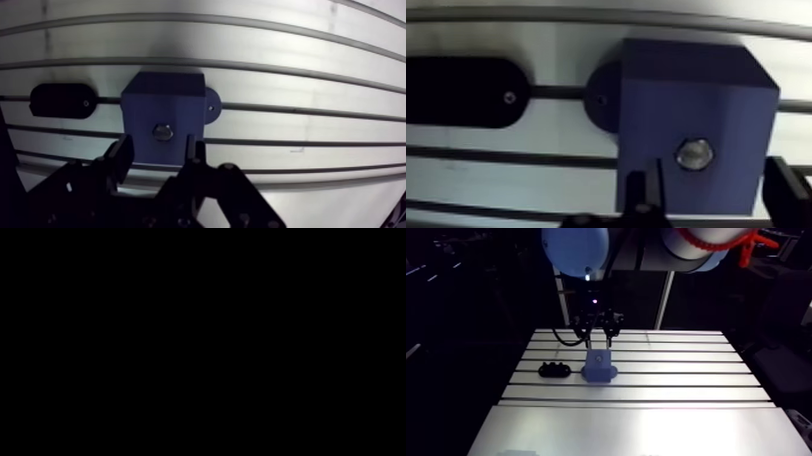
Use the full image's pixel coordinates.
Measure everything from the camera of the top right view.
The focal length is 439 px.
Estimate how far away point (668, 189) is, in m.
0.220
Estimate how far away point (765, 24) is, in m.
0.258
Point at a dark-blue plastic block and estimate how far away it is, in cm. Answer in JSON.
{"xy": [692, 107], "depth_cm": 20.0}
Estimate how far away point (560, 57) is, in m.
0.260
